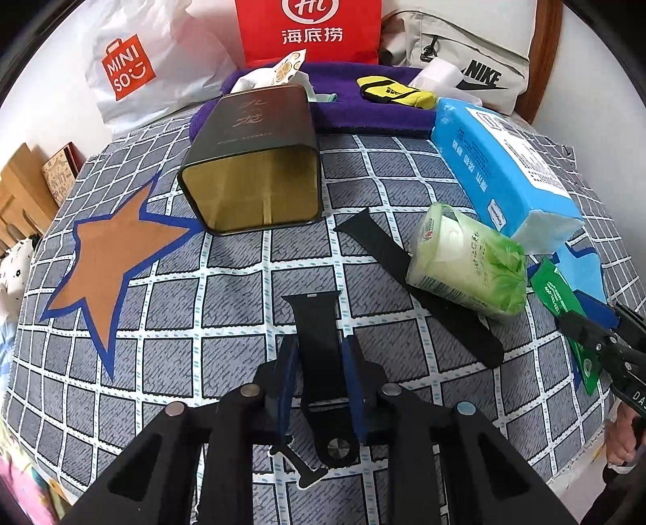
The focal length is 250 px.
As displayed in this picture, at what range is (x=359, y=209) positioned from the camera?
0.17 metres

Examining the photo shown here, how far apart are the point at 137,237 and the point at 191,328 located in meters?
0.10

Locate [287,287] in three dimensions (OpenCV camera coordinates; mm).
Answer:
(-18, 4, 141)

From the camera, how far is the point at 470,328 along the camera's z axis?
127mm

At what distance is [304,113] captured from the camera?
0.436ft

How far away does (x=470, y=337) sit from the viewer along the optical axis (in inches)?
4.89

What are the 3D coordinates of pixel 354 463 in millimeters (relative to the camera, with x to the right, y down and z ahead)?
(17, 89, 96)

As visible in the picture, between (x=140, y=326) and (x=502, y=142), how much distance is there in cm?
29.7

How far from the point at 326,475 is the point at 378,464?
0.03 metres

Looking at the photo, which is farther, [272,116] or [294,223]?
[294,223]

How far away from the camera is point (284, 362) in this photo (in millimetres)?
96

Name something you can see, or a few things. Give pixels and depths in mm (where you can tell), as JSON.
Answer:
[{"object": "dark open tin", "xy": [254, 161], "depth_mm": 114}, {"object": "black watch strap", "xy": [317, 327], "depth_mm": 130}, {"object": "green tissue pack", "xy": [472, 258], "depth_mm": 123}, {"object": "yellow sock", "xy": [396, 93], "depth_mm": 249}, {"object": "purple towel", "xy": [363, 108], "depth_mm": 194}, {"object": "white Miniso bag", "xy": [133, 68]}]

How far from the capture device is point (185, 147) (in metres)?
0.22

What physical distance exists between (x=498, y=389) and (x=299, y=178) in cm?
17.0

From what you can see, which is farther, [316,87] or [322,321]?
[316,87]

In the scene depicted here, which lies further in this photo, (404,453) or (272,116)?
(272,116)

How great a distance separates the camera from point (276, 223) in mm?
161

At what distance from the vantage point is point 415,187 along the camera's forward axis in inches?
7.08
